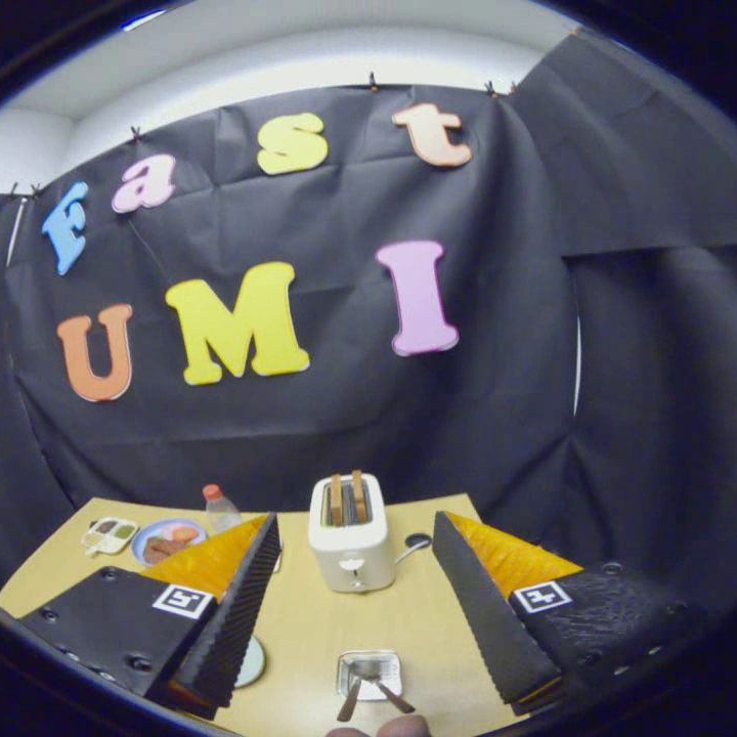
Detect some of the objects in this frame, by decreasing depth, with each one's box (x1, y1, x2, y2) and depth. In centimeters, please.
1. pink letter: [376, 241, 459, 356], 76.8 cm
2. yellow letter: [165, 262, 310, 385], 76.4 cm
3. orange letter: [56, 304, 132, 401], 71.9 cm
4. yellow letter: [257, 113, 328, 175], 67.0 cm
5. pink letter: [112, 155, 175, 213], 65.1 cm
6. plate of food: [131, 518, 207, 566], 55.7 cm
7. white toaster: [308, 471, 395, 593], 43.2 cm

